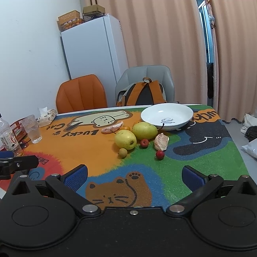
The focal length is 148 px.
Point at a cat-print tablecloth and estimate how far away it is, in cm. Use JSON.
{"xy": [94, 158], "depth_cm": 44.7}
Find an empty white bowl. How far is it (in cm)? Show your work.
Pixel: (167, 116)
Endpoints: (140, 116), (192, 116)
Span in pixels = 192 - 140 = 52 px
Real span ≈ 19.7 cm
Depth = focal length · real span / span in pixels = 148 · 19.7 / 52 = 56.1 cm
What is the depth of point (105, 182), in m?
0.356
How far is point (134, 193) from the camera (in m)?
0.314
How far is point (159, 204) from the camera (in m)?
0.278
